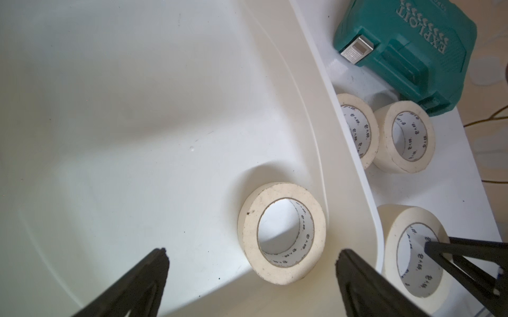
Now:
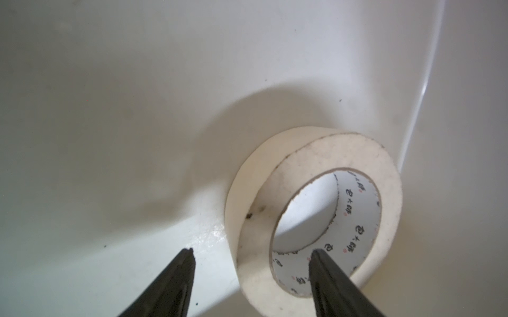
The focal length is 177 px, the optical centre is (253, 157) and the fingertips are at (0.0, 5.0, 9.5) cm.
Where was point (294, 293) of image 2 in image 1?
[270, 261]
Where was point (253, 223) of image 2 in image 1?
[249, 217]
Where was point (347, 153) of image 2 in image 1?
[289, 191]
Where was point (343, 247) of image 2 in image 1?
[300, 248]
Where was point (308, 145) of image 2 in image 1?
[271, 186]
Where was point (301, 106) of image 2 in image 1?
[273, 173]
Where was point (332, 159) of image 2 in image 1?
[283, 193]
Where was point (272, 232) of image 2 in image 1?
[258, 223]
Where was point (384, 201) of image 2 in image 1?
[313, 217]
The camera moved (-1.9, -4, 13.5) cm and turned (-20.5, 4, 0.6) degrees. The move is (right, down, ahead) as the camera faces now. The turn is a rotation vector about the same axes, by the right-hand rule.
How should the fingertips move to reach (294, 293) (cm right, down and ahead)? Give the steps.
Same point in image 1: (270, 261)
Lens distortion: small
With the camera's turn undone = (270, 261) rotated by (20.5, -4, -0.6) degrees = (257, 188)
Shift in y = 188 - 293 = -105 px
Pixels from centre = 188 - 157 = 31 px
Depth = (focal length × move down - pixels from centre × move ahead) / shift = (177 × (-4) - 31 × 13.5) / (-105) = (-708 - 418.5) / (-105) = -1126.5 / (-105) = 10.7 cm
Right of the camera ≈ 2.5 cm
Down from the camera ≈ 7.7 cm
Offset = (right, down, depth) - fingertips = (2.5, 7.7, 10.7) - (0.0, 5.0, 9.5) = (2.5, 2.7, 1.2) cm
Between the fingers? no
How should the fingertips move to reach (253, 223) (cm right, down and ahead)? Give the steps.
Same point in image 1: (249, 217)
Lens distortion: small, but non-square pixels can throw off triangulation
Depth by eye ≈ 8.2 cm
Right of the camera ≈ 0.0 cm
Down from the camera ≈ 2.8 cm
Offset = (right, down, depth) - fingertips = (0.0, 2.8, 8.2) - (0.0, 5.0, 9.5) = (0.0, -2.2, -1.3) cm
Between the fingers? no
